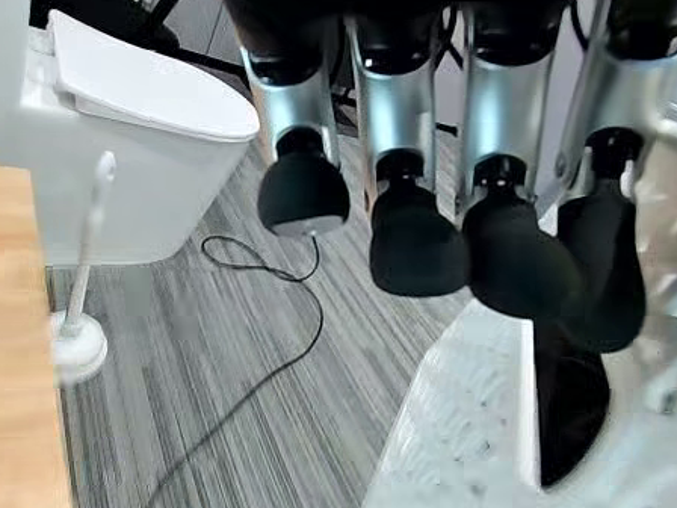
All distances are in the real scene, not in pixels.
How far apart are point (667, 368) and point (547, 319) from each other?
88 millimetres

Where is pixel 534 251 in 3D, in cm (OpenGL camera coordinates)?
(3.5, 0.0, -8.8)

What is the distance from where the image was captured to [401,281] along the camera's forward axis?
9.1 centimetres

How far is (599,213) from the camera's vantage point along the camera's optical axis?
0.300 ft

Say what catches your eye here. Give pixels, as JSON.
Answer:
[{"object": "toilet brush", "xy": [79, 325]}]

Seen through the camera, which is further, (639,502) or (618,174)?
(639,502)

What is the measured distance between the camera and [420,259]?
89mm

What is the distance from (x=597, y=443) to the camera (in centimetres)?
15.1

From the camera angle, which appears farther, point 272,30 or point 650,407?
point 650,407

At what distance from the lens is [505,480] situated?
0.535 feet

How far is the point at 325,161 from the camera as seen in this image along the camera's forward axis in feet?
0.337

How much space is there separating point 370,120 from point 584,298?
0.173ft

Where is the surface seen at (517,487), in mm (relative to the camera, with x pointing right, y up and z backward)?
(58, -76, -159)

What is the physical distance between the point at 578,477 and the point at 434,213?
10.9cm

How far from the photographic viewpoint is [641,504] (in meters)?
0.138

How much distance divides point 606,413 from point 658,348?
25 millimetres

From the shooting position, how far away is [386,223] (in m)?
0.093

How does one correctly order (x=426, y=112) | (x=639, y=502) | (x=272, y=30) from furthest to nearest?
1. (x=639, y=502)
2. (x=426, y=112)
3. (x=272, y=30)
